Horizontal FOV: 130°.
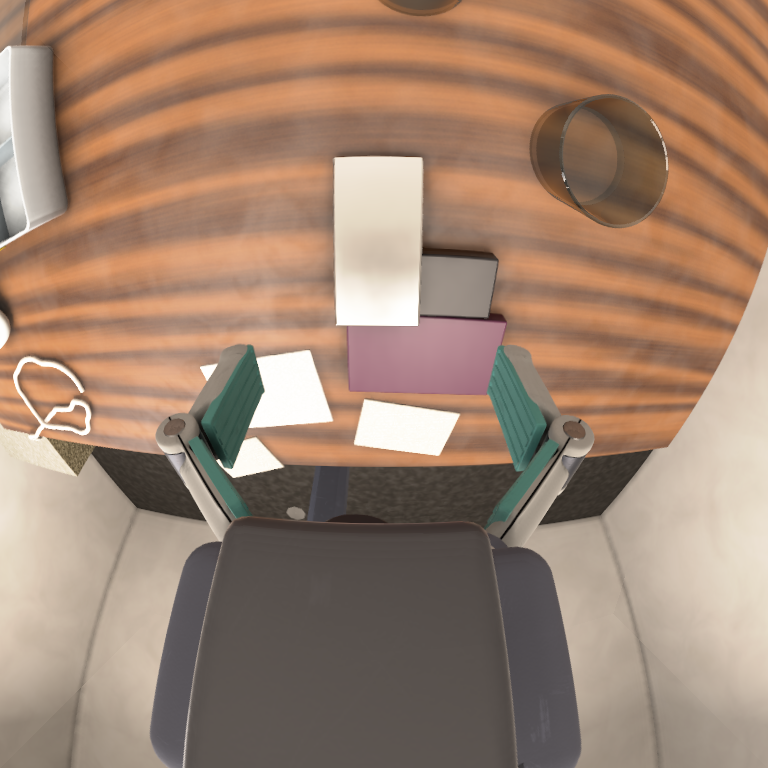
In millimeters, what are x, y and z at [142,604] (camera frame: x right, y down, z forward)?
(-1624, 1483, 1531)

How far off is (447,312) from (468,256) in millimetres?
47

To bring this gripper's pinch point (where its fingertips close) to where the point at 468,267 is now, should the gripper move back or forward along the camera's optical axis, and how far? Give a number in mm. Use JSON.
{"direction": "forward", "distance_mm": 92}

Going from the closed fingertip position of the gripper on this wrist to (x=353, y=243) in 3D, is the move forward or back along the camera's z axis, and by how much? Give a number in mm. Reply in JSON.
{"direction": "forward", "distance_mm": 76}

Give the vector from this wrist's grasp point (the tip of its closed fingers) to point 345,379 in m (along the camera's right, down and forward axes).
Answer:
(-0.032, 0.003, 0.181)

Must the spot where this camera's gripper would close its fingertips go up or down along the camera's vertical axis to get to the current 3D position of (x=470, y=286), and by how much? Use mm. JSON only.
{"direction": "up", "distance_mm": 65}

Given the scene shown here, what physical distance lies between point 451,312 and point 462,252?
47mm

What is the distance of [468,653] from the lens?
2.4 centimetres

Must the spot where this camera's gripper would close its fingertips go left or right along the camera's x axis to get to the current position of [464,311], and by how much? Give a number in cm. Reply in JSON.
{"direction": "right", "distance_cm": 6.5}

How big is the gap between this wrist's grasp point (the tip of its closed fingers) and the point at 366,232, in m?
0.12

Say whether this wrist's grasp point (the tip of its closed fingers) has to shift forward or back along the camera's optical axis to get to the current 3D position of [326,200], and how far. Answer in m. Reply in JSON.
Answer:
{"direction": "forward", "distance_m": 0.078}

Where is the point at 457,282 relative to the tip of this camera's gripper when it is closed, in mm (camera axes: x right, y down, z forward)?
(57, -67, 100)

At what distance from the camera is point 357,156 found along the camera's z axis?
188 mm

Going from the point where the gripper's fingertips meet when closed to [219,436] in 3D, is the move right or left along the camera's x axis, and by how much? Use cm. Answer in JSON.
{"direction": "left", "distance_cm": 4.9}

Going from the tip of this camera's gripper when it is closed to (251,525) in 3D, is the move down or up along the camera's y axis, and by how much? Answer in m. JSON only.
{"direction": "down", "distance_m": 0.023}

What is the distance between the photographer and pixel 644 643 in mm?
1241

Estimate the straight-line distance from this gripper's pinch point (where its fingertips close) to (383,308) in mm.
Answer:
105

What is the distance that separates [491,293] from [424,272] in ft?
0.18

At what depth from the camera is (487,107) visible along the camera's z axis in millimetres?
167

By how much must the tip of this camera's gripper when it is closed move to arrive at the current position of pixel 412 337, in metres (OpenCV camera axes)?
(0.027, -0.030, 0.134)
